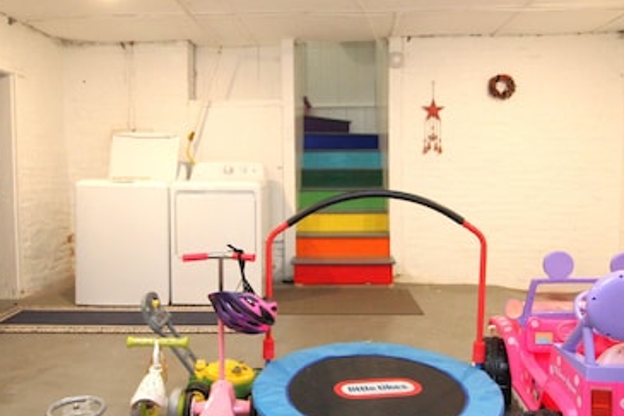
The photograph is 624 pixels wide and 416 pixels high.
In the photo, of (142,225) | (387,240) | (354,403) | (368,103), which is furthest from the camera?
(368,103)

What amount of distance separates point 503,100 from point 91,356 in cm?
427

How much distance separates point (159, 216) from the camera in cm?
448

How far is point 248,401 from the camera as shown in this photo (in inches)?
90.0

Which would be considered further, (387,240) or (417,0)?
(387,240)

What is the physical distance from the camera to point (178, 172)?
200 inches

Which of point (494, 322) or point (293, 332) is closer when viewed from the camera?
point (494, 322)

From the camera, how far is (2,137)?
15.1 ft

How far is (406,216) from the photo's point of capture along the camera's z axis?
209 inches

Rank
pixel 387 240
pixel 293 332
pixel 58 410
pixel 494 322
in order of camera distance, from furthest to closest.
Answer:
pixel 387 240 > pixel 293 332 > pixel 494 322 > pixel 58 410

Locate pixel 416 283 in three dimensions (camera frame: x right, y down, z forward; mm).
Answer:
(1064, 766, 5320)

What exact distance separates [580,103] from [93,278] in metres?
4.78

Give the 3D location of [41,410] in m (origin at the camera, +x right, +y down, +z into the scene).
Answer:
(-1.31, 0.98, 2.55)

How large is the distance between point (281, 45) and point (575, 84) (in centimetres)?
295

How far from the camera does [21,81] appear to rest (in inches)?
185

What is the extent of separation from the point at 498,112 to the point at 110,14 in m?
3.69

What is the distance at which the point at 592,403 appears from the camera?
5.29ft

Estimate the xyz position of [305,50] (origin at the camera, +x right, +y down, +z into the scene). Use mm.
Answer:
(-83, -2048, 6878)

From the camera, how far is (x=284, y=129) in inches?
216

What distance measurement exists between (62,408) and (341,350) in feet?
4.16

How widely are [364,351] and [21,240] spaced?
3619mm

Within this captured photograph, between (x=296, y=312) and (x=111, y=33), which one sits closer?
(x=296, y=312)

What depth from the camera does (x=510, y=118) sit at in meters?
5.19
